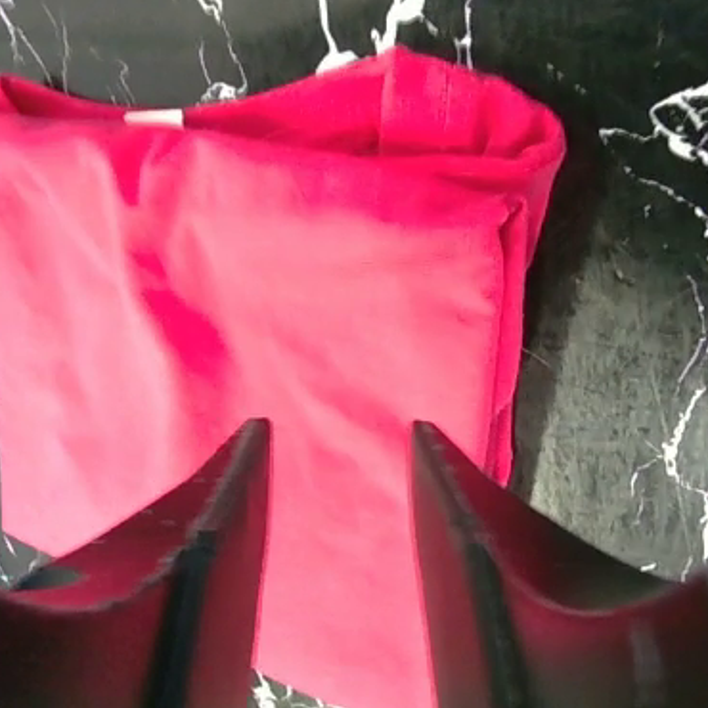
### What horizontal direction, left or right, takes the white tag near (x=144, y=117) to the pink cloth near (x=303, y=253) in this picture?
right

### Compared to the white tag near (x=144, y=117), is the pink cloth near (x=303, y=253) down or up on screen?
down

